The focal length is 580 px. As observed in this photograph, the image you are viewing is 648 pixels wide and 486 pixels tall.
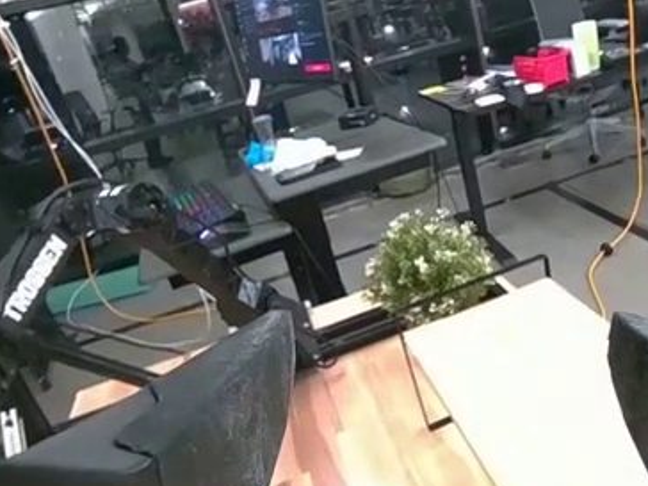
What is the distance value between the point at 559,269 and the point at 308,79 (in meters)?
1.633

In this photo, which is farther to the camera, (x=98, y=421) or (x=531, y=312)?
(x=531, y=312)

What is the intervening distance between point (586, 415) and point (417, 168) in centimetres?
97.7

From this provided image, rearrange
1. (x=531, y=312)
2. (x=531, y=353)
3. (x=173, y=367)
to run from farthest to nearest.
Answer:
(x=173, y=367) > (x=531, y=312) > (x=531, y=353)

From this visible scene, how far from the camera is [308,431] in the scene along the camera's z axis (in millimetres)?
795

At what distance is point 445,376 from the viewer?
1.899 ft

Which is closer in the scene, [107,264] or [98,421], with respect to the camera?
[98,421]

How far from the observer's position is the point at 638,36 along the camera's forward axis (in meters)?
2.500

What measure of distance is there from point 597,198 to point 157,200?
2836mm

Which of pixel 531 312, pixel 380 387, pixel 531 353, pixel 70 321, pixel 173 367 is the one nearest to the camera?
pixel 531 353

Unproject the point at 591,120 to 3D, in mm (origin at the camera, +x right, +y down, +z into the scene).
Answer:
(1762, -808, 3565)

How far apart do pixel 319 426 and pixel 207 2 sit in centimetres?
328.7

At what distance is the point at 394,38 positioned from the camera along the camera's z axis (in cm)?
376.3

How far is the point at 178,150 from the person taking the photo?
12.448 feet

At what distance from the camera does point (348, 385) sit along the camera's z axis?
0.860 m

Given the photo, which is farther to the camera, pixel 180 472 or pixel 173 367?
pixel 173 367

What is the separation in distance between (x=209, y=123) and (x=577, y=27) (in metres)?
2.263

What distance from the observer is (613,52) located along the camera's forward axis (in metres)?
2.428

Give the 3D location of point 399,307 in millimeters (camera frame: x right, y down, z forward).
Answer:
(103, 86, 766)

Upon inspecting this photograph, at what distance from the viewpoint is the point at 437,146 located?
1372 mm

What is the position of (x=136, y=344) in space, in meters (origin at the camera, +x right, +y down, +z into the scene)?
(-0.813, 0.448, 2.686)

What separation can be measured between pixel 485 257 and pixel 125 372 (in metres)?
0.550

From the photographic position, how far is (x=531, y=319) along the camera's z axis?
0.616 metres
